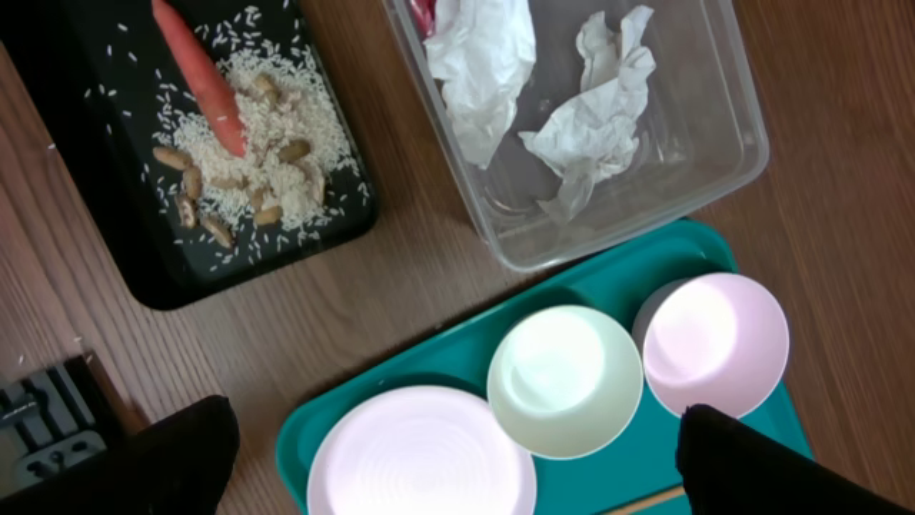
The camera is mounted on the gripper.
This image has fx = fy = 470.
Q: Are my finger tips less than 20 cm off from the black tray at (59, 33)? Return a boolean.
A: False
Q: Are my finger tips less than 70 cm off from the small nut scrap at (173, 158)? Return a boolean.
A: True
Q: Are my finger tips less than 71 cm off from the carrot at (215, 93)? Return a boolean.
A: True
